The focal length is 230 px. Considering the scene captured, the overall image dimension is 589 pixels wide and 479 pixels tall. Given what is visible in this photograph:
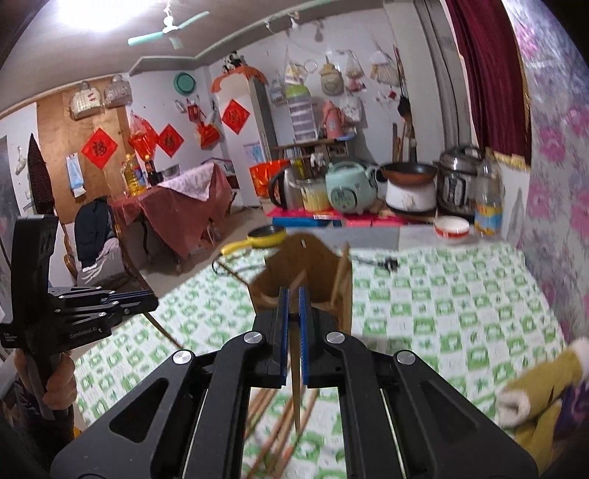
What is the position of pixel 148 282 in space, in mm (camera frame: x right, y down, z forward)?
(-1321, 419, 1708)

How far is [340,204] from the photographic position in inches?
37.06

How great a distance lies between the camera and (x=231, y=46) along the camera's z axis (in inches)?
79.52

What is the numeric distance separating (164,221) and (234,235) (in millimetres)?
842

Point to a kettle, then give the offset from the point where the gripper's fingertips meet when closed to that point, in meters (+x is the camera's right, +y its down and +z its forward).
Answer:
(283, 191), offset (-0.061, -0.270, 1.047)

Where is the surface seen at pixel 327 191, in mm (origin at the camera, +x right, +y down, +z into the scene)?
(150, -210, 1043)

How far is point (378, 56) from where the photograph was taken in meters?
1.633

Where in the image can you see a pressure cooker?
(456, 177)

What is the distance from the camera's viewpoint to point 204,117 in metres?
2.678

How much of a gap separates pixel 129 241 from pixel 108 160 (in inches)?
35.48

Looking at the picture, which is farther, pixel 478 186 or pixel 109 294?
pixel 478 186

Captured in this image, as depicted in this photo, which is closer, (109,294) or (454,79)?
(109,294)

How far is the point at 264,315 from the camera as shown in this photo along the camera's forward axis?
94 mm

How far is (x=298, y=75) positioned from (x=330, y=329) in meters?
2.729

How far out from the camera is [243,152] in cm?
253.9

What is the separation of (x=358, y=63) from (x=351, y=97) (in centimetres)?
40.9

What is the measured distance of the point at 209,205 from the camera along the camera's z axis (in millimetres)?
1910

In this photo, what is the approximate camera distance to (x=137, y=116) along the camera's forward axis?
183.4 cm
